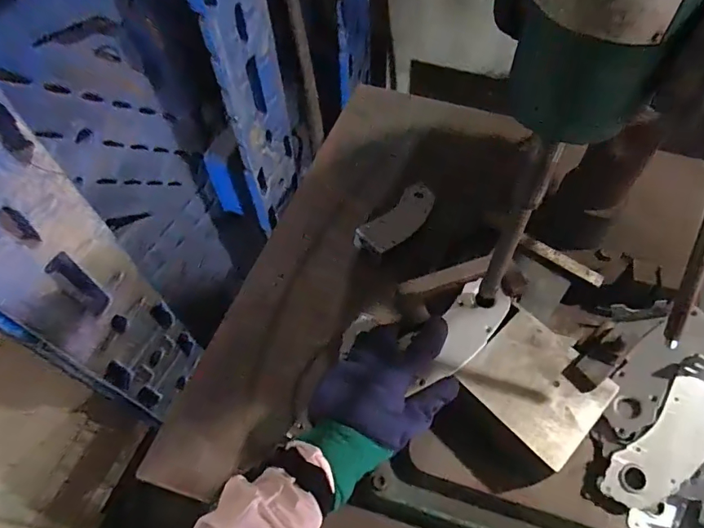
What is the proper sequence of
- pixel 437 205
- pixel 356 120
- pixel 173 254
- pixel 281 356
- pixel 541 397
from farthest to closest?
1. pixel 173 254
2. pixel 356 120
3. pixel 437 205
4. pixel 281 356
5. pixel 541 397

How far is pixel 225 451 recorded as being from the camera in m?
0.587

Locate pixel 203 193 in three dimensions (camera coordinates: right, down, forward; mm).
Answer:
(-301, -147, 993)

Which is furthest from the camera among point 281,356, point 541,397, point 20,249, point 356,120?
point 356,120

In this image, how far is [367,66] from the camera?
1237 millimetres

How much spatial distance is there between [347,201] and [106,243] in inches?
13.58

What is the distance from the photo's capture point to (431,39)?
53.34 inches

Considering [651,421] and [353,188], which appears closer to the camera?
[651,421]

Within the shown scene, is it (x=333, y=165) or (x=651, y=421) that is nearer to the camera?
(x=651, y=421)

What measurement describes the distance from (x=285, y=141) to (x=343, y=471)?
72.5 cm

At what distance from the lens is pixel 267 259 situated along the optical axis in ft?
2.358

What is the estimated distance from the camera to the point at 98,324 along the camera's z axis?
0.676 meters

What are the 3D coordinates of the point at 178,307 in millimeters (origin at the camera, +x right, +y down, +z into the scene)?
(-366, 91, 1042)

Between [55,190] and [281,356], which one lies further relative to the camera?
[281,356]

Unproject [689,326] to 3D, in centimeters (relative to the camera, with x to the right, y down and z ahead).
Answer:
(39.1, 7.3, 50.0)

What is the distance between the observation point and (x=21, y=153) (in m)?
0.492

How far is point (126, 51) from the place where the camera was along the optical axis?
28.14 inches

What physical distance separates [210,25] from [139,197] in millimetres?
315

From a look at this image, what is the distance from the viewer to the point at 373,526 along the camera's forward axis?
22.62 inches

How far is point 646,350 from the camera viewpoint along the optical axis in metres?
0.507

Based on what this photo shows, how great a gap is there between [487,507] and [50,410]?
0.781 metres

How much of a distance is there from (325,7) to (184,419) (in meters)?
0.965

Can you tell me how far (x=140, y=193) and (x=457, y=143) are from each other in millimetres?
549
